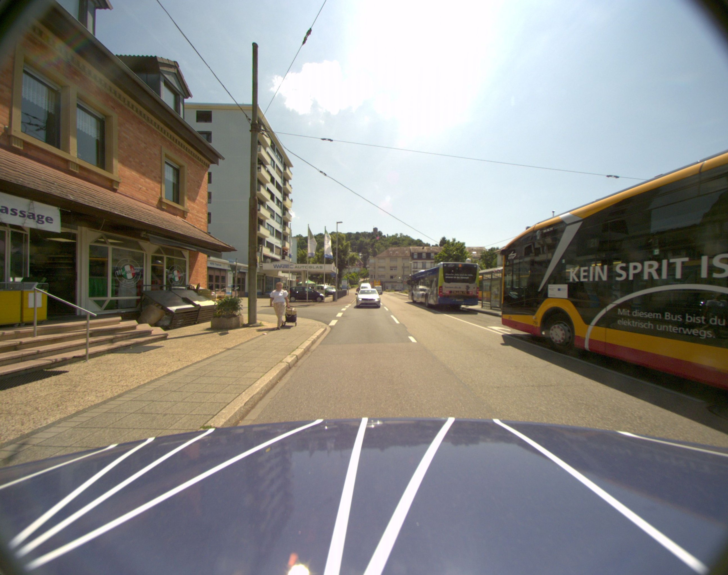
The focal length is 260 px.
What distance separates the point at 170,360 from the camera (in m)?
5.46

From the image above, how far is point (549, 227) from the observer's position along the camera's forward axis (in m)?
6.15

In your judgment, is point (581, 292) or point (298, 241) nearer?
point (581, 292)

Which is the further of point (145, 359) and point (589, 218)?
point (145, 359)

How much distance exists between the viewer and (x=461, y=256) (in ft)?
166

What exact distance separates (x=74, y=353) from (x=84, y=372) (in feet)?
2.15

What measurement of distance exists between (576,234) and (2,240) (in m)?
11.7

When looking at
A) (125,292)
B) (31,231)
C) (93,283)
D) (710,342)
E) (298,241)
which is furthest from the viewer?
(298,241)

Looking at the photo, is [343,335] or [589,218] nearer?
[589,218]

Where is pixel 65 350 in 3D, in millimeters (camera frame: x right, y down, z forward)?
(-5806, 1167, 4943)

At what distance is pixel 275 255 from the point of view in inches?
1602

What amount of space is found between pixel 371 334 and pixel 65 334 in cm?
744

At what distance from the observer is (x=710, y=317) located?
3.27m

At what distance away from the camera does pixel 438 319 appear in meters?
12.8

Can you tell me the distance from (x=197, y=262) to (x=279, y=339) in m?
6.66

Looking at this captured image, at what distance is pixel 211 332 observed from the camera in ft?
27.8

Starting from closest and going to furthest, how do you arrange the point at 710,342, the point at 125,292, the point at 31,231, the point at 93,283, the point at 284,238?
the point at 710,342, the point at 31,231, the point at 93,283, the point at 125,292, the point at 284,238

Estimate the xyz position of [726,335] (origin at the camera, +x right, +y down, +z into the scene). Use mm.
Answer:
(4338, 538, 3075)

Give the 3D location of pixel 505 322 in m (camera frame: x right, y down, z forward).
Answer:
(4.43, 1.02, 8.04)

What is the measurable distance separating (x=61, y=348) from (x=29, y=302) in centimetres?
122

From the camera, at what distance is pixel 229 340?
7466 millimetres

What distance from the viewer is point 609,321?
454 centimetres

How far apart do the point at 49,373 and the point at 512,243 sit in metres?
10.7
